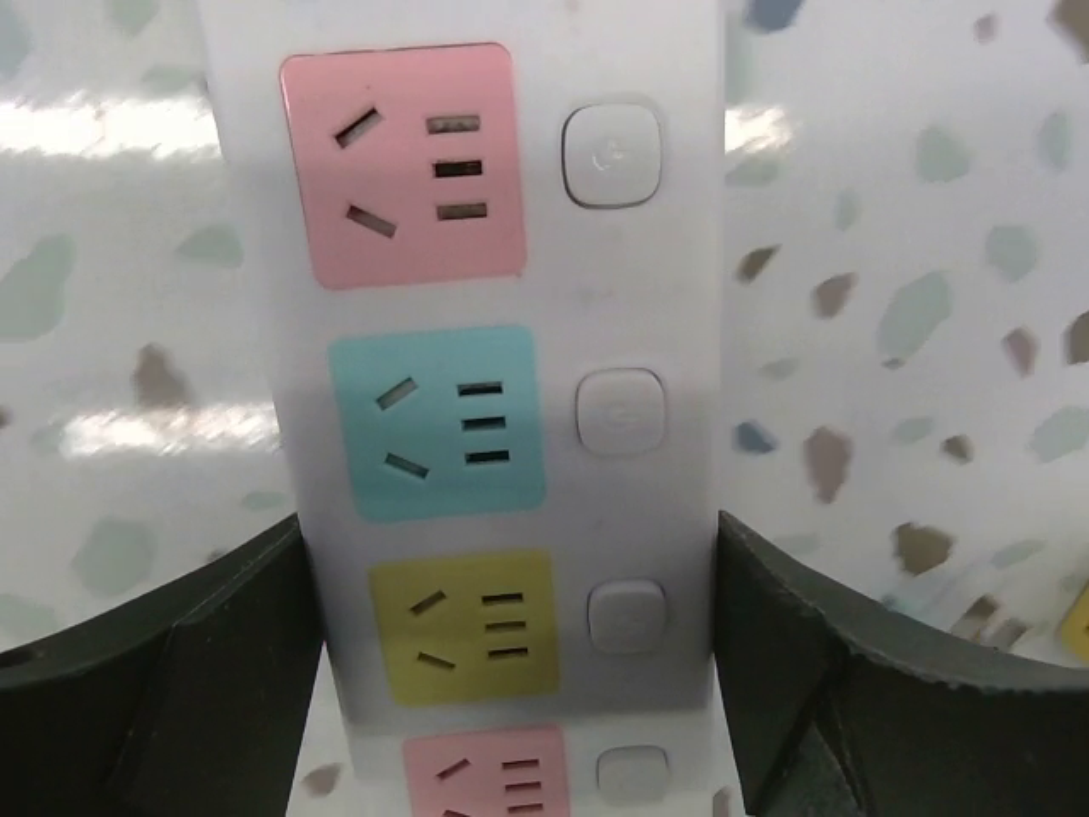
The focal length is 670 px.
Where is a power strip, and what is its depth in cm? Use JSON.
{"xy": [478, 186], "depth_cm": 9.6}
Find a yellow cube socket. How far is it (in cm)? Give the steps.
Position in the image: (467, 622)
Edge pixels: (380, 637), (556, 619)
Size in the image = √((556 − 380)² + (637 − 619)²) = 177 px
Real size ≈ 3.2 cm
Distance from the camera = focal length × real size / size in the image = 670 × 3.2 / 177 = 12.1 cm
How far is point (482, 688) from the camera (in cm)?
12.4
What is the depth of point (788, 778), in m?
0.095
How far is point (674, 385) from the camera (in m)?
0.109
